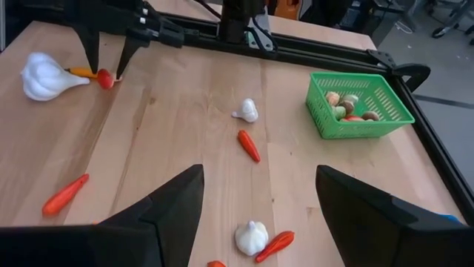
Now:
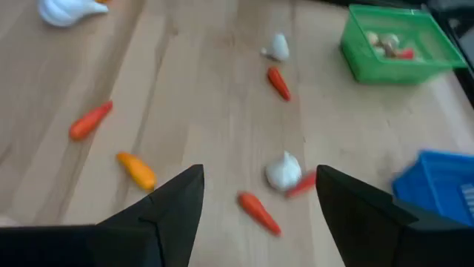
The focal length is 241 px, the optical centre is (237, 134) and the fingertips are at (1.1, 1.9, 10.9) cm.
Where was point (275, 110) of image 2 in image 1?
[245, 172]
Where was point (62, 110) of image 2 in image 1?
[38, 185]
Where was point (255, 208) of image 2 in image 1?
out of view
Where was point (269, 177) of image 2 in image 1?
[238, 243]
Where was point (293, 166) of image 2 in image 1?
[260, 233]
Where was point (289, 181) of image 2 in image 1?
[256, 248]
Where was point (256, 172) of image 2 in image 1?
[226, 236]
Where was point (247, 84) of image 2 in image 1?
[219, 147]
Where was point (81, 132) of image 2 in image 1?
[55, 208]
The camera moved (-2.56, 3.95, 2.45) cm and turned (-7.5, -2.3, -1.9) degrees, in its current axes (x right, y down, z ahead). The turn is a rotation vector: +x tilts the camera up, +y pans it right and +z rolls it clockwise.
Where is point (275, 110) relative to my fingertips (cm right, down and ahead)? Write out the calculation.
Match in image 1: (245, 172)
Lens distortion: small
Without the rotation = (245, 172) rotated by (7.5, 2.3, 1.9) degrees = (254, 141)
Shift in y = 141 - 110 = 31 px
Pixels from centre = 141 - 134 = 7 px
Depth = (focal length * move down - pixels from centre * move ahead) / shift = (241 * 3.95 - 7 * 2.45) / 31 = (951.95 - 17.15) / 31 = 934.8 / 31 = 30.2 cm
Right of the camera = (x - centre x) * depth / focal length = (275 - 237) * 30.2 / 241 = 4.8 cm
Down from the camera = (y - centre y) * depth / focal length = (110 - 134) * 30.2 / 241 = -3.0 cm
From the fingertips = (right, down, depth) - fingertips = (4.8, -3.0, 30.2) - (1.1, 1.9, 10.9) = (3.7, -4.9, 19.3) cm
Between the fingers? no
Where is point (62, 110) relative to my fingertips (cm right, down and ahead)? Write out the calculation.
Match in image 1: (38, 185)
Lens distortion: small
Without the rotation = (38, 185) rotated by (7.5, 2.3, 1.9) degrees = (56, 146)
Shift in y = 146 - 110 = 36 px
Pixels from centre = 146 - 134 = 12 px
Depth = (focal length * move down - pixels from centre * move ahead) / shift = (241 * 3.95 - 12 * 2.45) / 36 = (951.95 - 29.4) / 36 = 922.55 / 36 = 25.6 cm
Right of the camera = (x - centre x) * depth / focal length = (62 - 237) * 25.6 / 241 = -18.6 cm
Down from the camera = (y - centre y) * depth / focal length = (110 - 134) * 25.6 / 241 = -2.5 cm
From the fingertips = (right, down, depth) - fingertips = (-18.6, -2.5, 25.6) - (1.1, 1.9, 10.9) = (-19.7, -4.4, 14.7) cm
Between the fingers? no
